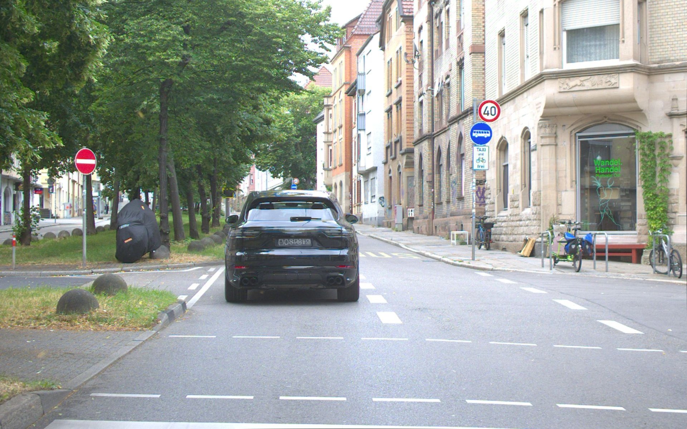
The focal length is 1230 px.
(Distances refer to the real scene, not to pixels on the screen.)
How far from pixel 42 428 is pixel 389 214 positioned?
70.4 meters

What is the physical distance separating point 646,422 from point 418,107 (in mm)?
56386

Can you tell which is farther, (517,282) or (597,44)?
(597,44)

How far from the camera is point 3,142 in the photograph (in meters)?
14.6

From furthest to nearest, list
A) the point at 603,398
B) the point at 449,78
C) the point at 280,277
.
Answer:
the point at 449,78, the point at 280,277, the point at 603,398

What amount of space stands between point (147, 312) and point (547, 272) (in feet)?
49.8

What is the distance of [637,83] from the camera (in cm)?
3100

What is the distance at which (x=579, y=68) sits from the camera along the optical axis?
106 feet

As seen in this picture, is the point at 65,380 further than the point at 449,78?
No

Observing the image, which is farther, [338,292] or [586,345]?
[338,292]

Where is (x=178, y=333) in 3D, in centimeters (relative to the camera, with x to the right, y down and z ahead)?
(-183, 137, 1379)

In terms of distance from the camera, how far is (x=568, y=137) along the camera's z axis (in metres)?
33.1

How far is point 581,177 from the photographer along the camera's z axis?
33.0 metres

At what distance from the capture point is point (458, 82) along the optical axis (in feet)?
173

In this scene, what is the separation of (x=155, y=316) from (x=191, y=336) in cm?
96

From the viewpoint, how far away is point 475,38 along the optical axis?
46512 mm

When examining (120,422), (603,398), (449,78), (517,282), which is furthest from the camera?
(449,78)

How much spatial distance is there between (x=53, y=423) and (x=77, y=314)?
236 inches

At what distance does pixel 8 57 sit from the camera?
12.4 meters

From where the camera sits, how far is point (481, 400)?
946 cm

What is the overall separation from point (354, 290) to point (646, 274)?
12133 millimetres

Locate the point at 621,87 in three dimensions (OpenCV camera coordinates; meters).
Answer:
(7.12, -3.09, 31.18)

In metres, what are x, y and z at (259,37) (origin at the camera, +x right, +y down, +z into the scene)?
(-1.92, -4.03, 28.70)
